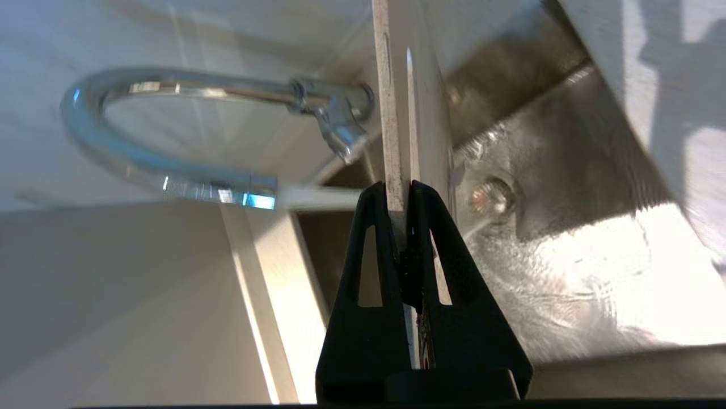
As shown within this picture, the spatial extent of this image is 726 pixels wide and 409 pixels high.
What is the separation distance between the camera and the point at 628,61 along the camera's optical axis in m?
0.316

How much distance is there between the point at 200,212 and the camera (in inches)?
33.18

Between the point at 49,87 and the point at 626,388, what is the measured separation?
2.548 ft

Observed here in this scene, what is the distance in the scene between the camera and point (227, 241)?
85.7 cm

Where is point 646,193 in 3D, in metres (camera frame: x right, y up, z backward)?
(0.354, 0.015, -0.453)

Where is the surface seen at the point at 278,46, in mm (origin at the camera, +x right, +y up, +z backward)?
(-108, 196, -453)

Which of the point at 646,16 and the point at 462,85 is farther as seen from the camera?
the point at 462,85

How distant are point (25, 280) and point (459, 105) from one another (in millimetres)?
760

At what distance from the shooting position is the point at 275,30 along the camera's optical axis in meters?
0.428

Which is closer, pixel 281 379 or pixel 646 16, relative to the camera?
pixel 646 16

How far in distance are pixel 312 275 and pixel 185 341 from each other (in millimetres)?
287

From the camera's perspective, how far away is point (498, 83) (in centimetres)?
48.8

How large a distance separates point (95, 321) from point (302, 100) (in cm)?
59.1

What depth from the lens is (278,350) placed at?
32.35 inches

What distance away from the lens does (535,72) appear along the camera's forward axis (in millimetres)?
474

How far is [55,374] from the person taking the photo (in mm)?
587

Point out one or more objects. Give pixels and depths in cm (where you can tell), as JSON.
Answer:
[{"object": "faucet", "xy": [168, 171], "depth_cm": 22.3}, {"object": "board", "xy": [391, 113]}]

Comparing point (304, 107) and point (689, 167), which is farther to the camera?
point (304, 107)
